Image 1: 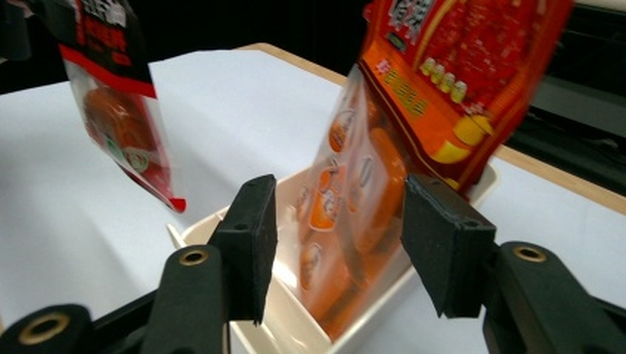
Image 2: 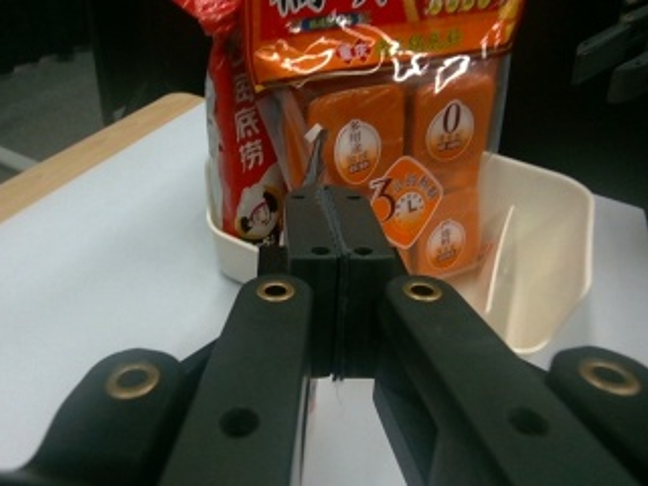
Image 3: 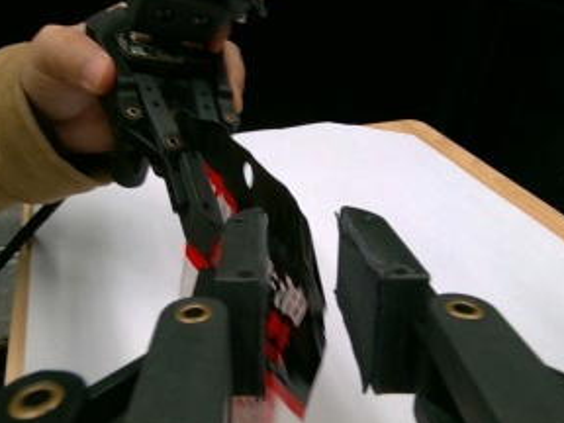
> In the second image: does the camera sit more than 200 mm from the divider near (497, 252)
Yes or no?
yes
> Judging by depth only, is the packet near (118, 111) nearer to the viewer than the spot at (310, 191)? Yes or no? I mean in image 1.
yes
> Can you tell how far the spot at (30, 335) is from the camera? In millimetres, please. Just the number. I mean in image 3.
301
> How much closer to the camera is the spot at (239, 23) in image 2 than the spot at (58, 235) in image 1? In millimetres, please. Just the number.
89
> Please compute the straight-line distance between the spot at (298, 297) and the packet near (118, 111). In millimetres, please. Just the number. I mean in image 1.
183
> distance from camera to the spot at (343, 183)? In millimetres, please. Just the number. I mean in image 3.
506
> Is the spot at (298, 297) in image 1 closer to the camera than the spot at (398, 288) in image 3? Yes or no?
no
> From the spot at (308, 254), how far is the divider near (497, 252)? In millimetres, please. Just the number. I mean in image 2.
252
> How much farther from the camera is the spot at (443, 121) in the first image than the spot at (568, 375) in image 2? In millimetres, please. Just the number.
76
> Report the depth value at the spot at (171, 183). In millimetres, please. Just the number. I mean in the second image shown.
410
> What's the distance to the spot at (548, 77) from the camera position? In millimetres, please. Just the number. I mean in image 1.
1487
